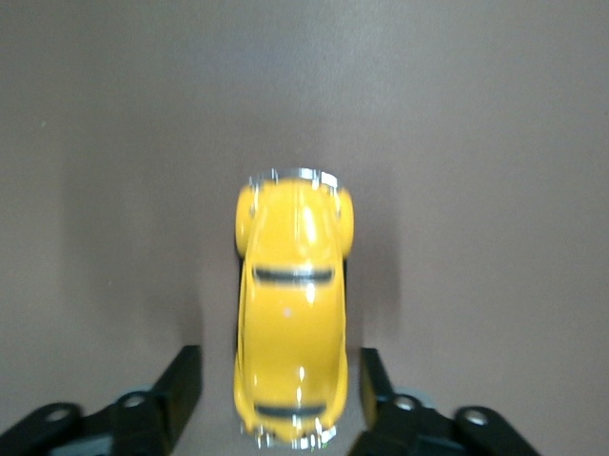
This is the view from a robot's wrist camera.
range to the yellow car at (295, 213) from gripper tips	73 millimeters.
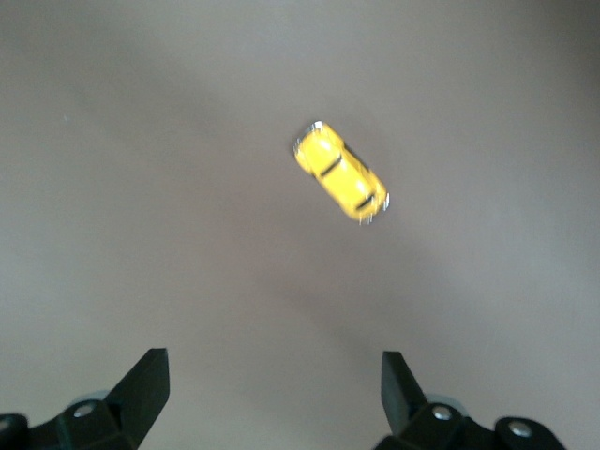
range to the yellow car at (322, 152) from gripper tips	227 millimeters.
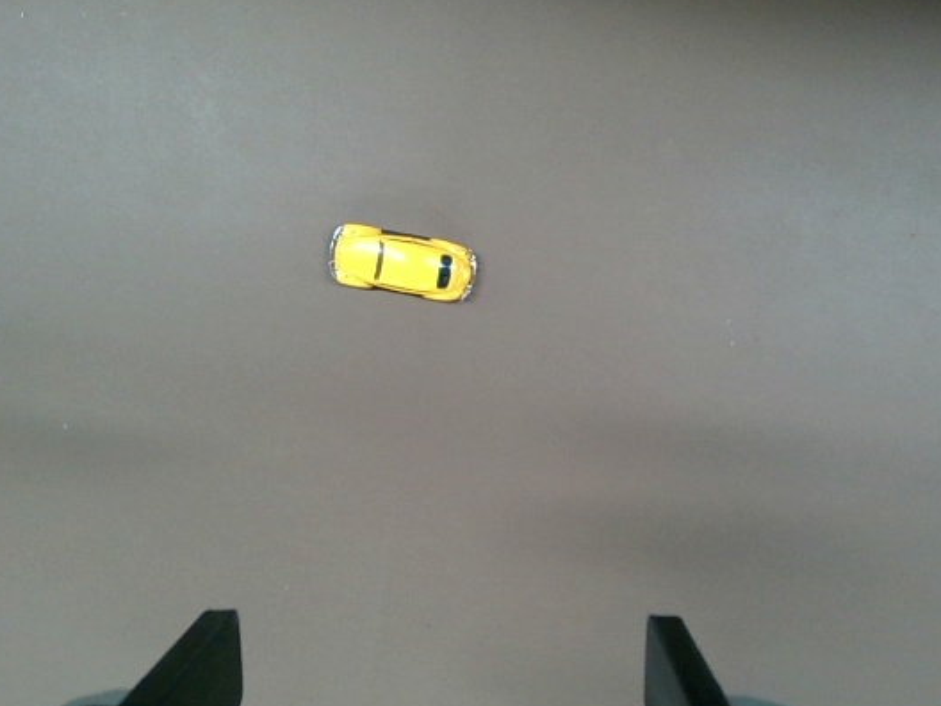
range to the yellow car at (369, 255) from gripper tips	393 millimeters.
